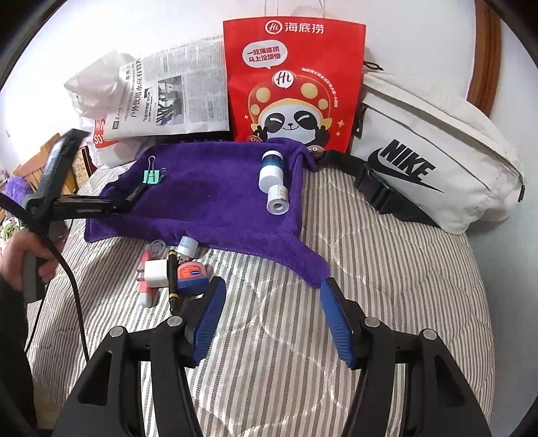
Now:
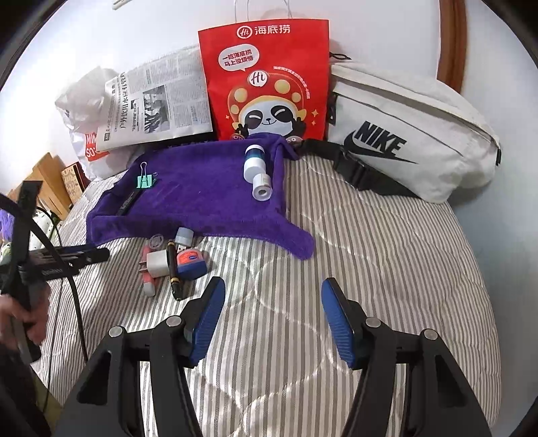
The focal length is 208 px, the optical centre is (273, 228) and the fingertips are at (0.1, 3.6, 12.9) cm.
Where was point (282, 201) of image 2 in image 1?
[298, 217]
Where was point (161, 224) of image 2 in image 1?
[164, 229]
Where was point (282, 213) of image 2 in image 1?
[297, 232]
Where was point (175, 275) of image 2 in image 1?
[174, 291]
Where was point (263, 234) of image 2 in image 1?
[275, 253]
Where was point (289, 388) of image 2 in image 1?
[286, 421]
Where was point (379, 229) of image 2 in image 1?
[397, 259]
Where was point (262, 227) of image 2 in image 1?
[274, 246]
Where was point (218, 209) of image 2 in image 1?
[227, 219]
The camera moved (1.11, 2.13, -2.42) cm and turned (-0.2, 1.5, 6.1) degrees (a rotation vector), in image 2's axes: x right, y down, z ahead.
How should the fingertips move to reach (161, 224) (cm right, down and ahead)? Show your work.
Match in image 1: (164, 229)
Lens distortion: too large to triangulate
Depth ≈ 25.5 cm
Right of the camera ≈ -15.2 cm
Down from the camera ≈ -0.6 cm
Offset = (right, down, depth) - fingertips = (-15.2, -0.6, 25.5) - (0.1, 3.6, 12.9) = (-15.3, -4.2, 12.6) cm
Would closing now pinch that exact spot? no
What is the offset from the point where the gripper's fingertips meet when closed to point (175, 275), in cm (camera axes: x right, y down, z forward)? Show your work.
Match in image 1: (174, 291)
Lens distortion: too large to triangulate
Depth ≈ 21.5 cm
Right of the camera ≈ -11.3 cm
Down from the camera ≈ 5.4 cm
Offset = (right, down, depth) - fingertips = (-11.3, 5.4, 21.5) - (0.1, 3.6, 12.9) = (-11.4, 1.8, 8.6) cm
Would closing now pinch that exact spot? no
